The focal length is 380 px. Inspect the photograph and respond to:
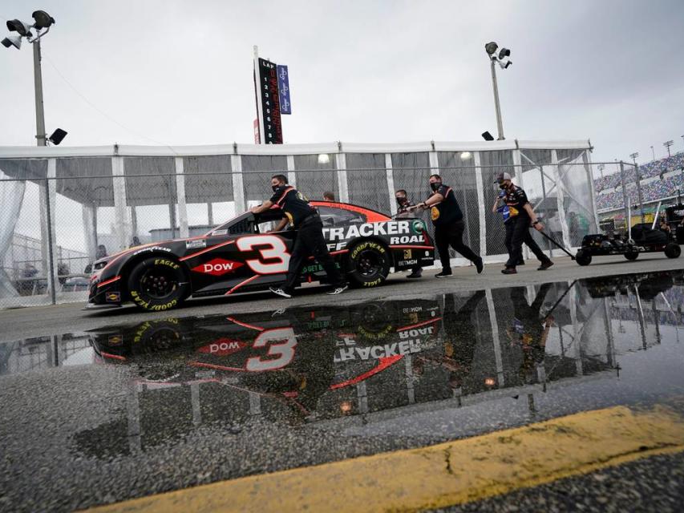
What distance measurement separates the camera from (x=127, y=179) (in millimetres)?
9493

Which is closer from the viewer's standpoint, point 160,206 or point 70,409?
point 70,409

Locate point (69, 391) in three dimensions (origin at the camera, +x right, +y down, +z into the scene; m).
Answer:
(-1.29, 0.64, 1.80)

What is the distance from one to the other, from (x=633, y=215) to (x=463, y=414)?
55.1 meters

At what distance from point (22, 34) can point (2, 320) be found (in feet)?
33.7

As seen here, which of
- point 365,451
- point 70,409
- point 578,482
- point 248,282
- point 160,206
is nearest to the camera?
point 578,482

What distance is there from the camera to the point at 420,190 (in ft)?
38.1

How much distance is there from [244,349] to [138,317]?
107 inches

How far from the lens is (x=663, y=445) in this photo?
98 cm

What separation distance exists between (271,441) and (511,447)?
2.26 feet

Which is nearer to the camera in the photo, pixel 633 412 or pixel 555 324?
pixel 633 412

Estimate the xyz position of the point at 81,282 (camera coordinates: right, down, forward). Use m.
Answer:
(-5.95, 0.59, 8.68)

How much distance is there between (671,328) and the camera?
2.18m

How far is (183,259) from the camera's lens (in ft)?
16.7

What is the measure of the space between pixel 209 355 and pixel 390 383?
123 centimetres

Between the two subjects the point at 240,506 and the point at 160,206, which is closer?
the point at 240,506

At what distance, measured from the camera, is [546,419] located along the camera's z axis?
1179mm

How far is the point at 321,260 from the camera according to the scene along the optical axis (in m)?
5.36

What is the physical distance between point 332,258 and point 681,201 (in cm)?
6086

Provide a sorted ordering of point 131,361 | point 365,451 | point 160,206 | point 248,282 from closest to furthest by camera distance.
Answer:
point 365,451 < point 131,361 < point 248,282 < point 160,206

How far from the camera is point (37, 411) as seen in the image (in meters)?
1.56

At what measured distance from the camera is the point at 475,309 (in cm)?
314

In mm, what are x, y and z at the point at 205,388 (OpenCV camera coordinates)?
(-608, 587, 1696)
